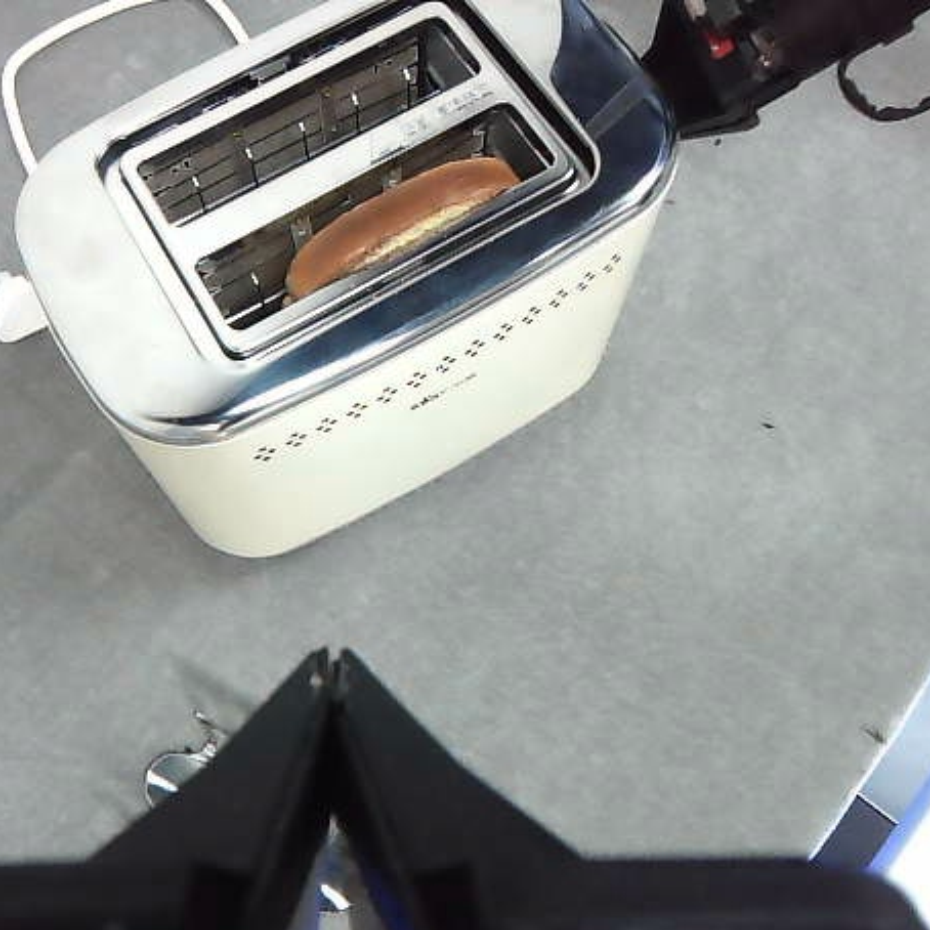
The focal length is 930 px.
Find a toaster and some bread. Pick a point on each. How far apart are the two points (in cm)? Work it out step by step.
Toaster: at (281, 414), depth ~ 33.7 cm
Bread: at (390, 224), depth ~ 33.6 cm
Difference in the image plane ~ 7.9 cm
Depth difference = 33.7 - 33.6 = 0.1 cm
Straight-line distance = sqrt(difference in the image plane**2 + depth difference**2) = sqrt(7.9**2 + 0.1**2) = 7.9 cm
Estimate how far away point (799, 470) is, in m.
0.490
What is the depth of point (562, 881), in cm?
5.5
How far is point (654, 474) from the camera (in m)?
0.496
